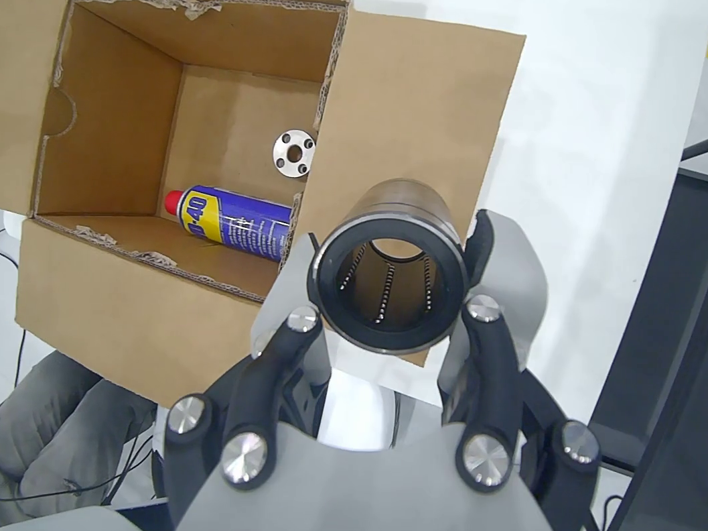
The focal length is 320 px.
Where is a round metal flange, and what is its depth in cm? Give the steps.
Location: (293, 150)
Edges: (287, 176), (298, 129)
Span in the image = √((298 − 287)² + (176 − 129)²) = 48 px
Real span ≈ 5.6 cm
Depth = focal length × real span / span in the image = 320 × 5.6 / 48 = 37.3 cm
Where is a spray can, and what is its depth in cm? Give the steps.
Location: (254, 226)
Edges: (219, 242), (232, 192)
Span in the image = √((232 − 219)² + (242 − 192)²) = 52 px
Real span ≈ 5.9 cm
Depth = focal length × real span / span in the image = 320 × 5.9 / 52 = 36.3 cm
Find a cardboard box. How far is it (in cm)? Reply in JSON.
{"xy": [207, 27], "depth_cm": 30.1}
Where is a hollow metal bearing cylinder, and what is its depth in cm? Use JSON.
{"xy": [388, 278], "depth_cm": 13.8}
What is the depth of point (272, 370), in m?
0.08
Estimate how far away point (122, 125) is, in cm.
37.7
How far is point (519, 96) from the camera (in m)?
0.35
